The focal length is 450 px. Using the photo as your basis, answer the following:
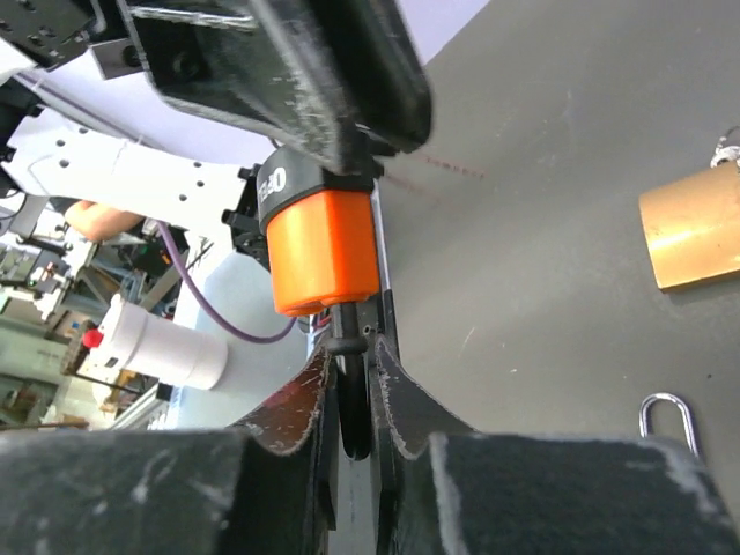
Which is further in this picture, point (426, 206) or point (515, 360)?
point (426, 206)

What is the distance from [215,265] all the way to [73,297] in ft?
9.51

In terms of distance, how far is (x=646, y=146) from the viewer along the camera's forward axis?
30.5cm

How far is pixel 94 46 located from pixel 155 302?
145.25 inches

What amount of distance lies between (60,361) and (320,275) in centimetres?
428.8

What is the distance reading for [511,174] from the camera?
0.39 metres

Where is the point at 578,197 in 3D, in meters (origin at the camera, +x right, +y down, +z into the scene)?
(0.153, -0.061, 0.329)

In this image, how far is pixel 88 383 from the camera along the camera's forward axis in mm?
3551

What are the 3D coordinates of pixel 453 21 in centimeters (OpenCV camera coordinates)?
(10.9, -33.7, 58.2)

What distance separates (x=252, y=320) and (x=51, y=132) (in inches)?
13.46

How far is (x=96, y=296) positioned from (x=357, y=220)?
3.67m

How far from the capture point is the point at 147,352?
578 mm

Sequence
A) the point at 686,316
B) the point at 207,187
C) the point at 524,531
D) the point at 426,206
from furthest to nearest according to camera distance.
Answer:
the point at 426,206 > the point at 207,187 > the point at 686,316 > the point at 524,531

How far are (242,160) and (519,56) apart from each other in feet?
1.55

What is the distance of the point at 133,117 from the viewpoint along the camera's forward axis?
664 mm

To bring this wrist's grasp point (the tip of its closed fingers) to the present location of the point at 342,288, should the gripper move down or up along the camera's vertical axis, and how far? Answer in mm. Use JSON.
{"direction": "up", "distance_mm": 18}

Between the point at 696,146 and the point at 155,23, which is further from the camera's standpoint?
the point at 696,146

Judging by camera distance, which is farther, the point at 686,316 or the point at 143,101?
the point at 143,101

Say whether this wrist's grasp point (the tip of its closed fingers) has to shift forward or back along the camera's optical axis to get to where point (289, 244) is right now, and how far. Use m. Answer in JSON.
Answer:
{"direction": "back", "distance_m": 0.031}

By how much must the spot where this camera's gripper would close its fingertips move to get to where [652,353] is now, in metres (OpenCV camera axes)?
(0.163, 0.020, 0.103)

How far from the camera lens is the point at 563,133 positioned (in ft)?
1.19

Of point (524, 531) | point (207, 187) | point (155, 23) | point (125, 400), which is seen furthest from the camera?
point (125, 400)

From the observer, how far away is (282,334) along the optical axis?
55.8cm

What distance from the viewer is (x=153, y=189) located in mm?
389

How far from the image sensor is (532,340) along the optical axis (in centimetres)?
31.2

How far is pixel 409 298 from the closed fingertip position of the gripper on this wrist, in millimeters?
279

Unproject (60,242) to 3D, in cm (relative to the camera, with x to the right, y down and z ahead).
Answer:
(-181.0, -22.9, 262.4)
